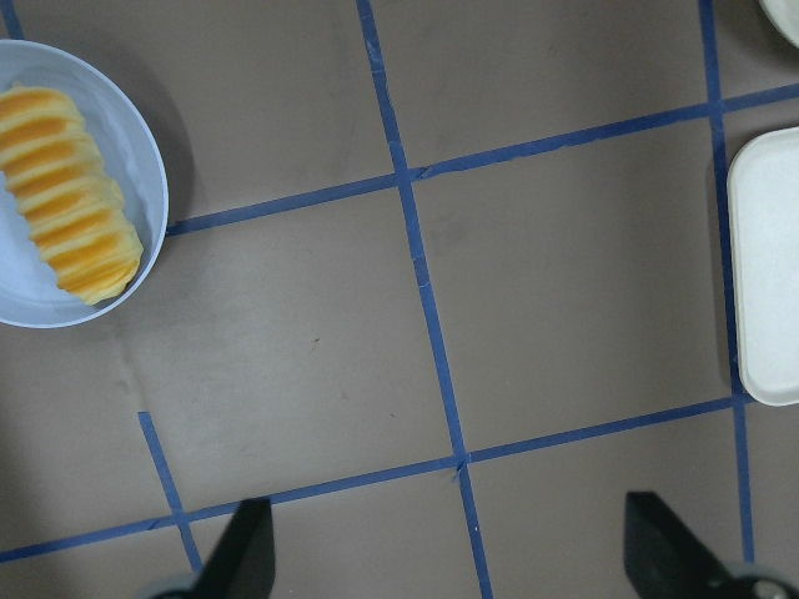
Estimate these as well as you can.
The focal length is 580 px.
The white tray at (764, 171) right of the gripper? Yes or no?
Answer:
Yes.
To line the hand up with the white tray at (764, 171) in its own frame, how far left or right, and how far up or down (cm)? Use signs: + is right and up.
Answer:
[26.5, 13.0]
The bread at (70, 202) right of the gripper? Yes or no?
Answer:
No.
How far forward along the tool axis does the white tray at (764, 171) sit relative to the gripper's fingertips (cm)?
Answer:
29.2
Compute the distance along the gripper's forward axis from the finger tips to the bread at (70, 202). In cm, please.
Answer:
24.0
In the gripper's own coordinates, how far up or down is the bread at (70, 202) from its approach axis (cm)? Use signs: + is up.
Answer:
10.2
